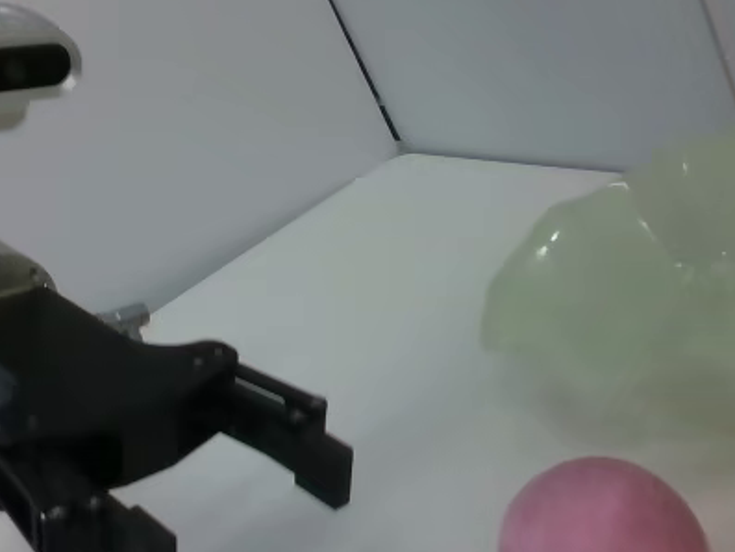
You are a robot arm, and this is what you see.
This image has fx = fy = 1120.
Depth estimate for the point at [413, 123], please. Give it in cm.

92.2 cm

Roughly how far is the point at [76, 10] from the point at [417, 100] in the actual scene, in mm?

272 mm

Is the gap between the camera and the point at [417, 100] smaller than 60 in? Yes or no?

yes

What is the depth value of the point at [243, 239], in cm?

93.3 cm

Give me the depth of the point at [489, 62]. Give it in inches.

30.5 in

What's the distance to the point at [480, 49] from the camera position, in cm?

77.4 cm

